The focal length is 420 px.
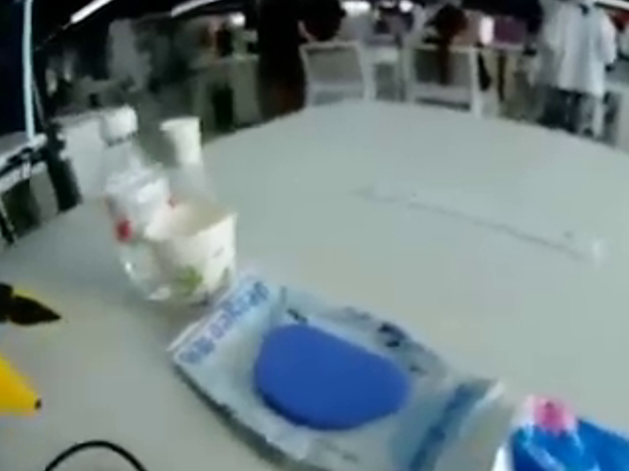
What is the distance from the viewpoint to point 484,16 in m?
2.869

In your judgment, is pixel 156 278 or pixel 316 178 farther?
pixel 316 178

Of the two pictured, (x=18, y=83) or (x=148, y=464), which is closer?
(x=148, y=464)

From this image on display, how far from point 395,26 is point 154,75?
2.849 meters

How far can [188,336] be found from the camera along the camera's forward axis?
29.8 centimetres

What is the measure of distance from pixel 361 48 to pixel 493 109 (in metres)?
0.963

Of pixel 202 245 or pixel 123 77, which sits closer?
pixel 202 245

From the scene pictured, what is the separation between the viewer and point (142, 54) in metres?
4.403

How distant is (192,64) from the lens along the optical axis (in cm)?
455.8

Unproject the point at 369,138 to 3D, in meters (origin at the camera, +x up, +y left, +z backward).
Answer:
(0.191, -0.105, -0.797)

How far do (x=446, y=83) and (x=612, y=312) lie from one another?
2.428 metres

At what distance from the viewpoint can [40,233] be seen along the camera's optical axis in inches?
23.42

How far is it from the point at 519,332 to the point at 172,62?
16.912ft

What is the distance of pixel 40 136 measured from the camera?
542 millimetres

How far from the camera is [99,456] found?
222 millimetres

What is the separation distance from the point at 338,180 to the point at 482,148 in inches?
12.16

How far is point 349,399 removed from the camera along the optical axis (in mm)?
241

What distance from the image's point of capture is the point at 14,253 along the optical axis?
0.545m

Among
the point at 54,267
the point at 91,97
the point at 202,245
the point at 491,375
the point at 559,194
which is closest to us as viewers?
the point at 491,375

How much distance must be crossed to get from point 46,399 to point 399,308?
30.4 centimetres

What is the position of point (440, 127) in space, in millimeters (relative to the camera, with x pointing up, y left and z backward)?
(246, -271, -870)

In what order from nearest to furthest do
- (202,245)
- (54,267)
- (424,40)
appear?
(202,245), (54,267), (424,40)

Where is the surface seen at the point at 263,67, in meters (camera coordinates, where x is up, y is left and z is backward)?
(1.519, 0.445, -3.521)
